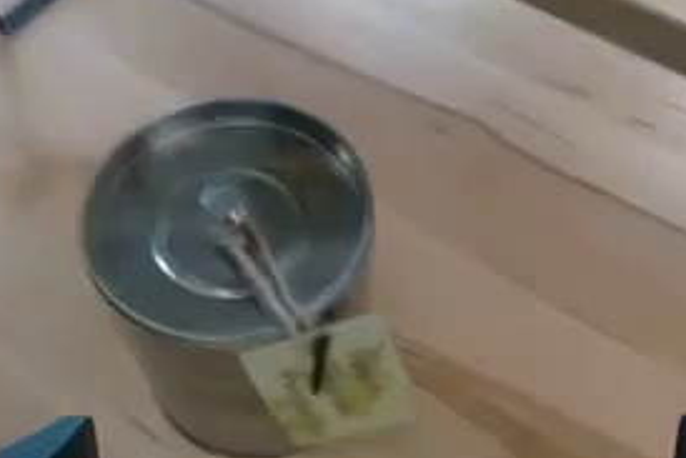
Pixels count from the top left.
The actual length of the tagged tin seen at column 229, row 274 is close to 0.11m.
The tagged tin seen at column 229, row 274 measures 0.07m across.
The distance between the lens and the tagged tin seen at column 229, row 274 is 0.20m.
